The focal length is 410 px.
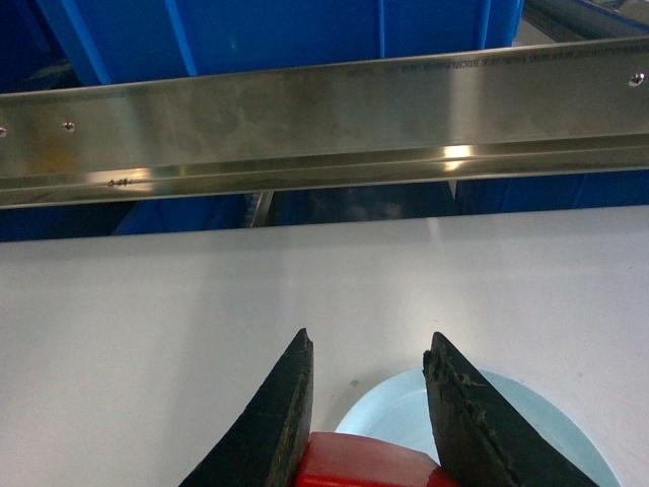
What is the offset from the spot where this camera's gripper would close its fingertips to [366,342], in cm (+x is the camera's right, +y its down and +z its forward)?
(2.1, 5.2, 23.7)

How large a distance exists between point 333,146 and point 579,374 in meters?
0.256

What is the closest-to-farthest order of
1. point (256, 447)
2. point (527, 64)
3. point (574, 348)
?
point (256, 447) → point (527, 64) → point (574, 348)

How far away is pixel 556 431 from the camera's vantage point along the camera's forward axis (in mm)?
266

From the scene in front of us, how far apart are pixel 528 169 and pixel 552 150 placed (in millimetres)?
22

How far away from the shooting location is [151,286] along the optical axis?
403 mm

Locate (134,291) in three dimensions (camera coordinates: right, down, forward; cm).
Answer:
(-19.4, 3.9, 40.0)

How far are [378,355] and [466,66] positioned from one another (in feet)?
0.734

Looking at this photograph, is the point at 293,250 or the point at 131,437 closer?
the point at 131,437

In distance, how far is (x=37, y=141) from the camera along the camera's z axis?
0.325 metres

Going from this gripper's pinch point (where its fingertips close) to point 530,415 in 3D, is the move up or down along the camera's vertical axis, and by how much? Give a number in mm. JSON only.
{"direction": "down", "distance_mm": 89}

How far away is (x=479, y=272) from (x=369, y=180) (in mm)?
137

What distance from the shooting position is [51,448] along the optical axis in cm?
30.6

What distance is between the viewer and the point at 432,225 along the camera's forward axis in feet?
1.369

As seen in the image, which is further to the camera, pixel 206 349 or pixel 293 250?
pixel 293 250

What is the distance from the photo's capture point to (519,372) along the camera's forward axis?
0.308 metres

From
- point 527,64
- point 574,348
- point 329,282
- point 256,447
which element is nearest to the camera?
point 256,447

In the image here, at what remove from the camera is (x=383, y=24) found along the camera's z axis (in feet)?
0.859

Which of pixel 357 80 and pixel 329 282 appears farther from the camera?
pixel 329 282

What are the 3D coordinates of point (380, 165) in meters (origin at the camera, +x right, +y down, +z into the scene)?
(0.041, -0.071, 0.331)

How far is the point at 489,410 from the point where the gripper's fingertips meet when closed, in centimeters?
3.6

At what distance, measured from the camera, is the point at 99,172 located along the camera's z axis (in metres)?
0.345

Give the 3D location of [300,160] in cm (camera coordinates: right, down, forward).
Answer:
(-2.4, -7.4, 32.9)

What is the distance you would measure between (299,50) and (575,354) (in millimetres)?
307

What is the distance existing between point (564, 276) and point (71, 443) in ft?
1.413

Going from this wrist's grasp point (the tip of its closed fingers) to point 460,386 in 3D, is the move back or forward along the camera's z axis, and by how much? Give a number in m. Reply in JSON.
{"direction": "back", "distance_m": 0.024}

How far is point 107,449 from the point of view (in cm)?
30.1
